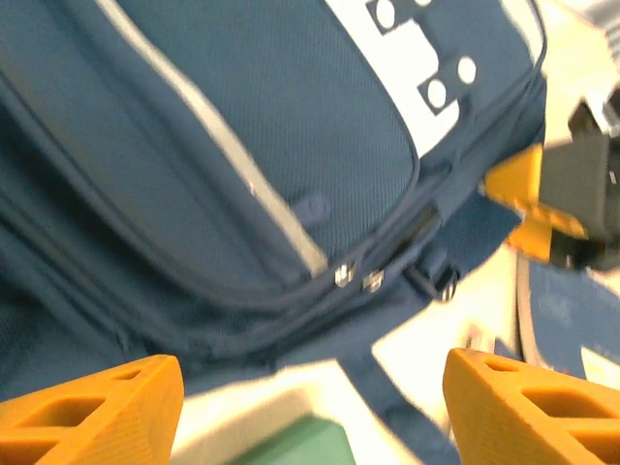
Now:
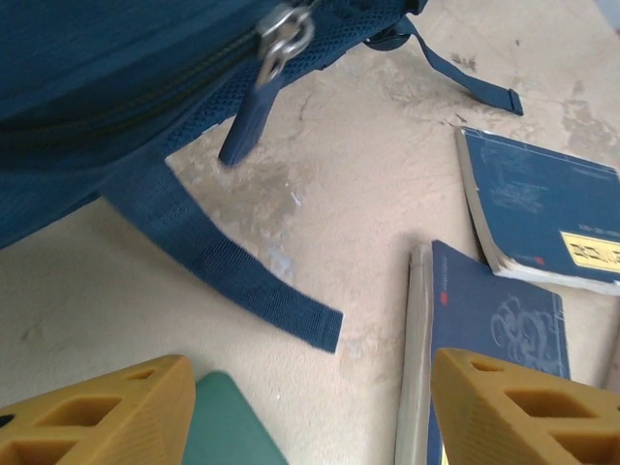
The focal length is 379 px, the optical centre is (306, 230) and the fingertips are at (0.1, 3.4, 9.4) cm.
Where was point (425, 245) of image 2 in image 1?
[488, 337]
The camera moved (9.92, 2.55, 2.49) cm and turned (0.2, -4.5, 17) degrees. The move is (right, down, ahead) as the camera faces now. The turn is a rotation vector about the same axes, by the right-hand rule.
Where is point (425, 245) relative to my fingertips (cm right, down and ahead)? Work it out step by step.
In image 1: (488, 337)
Lens distortion: small
Corrected for the turn = (488, 337) rotated by (-0.2, 4.5, -17) degrees = (551, 278)
Disparity in x = 551 − 425 = 126 px
Pixels from centre = 551 − 306 = 245 px
Depth = (focal length × move right − pixels from centre × move ahead) ÷ disparity = (379 × 9.92 − 245 × 2.49) ÷ 126 = (3759.68 − 610.05) ÷ 126 = 3149.63 ÷ 126 = 25.0 cm
Right of the camera = (x − centre x) × depth ÷ focal length = (425 − 306) × 25.0 ÷ 379 = 7.8 cm
Down from the camera = (y − centre y) × depth ÷ focal length = (245 − 230) × 25.0 ÷ 379 = 1.0 cm
From the fingertips = (right, down, depth) − fingertips = (7.8, 1.0, 25.0) − (0.1, 3.4, 9.4) = (7.7, -2.4, 15.6) cm
Between the fingers? no
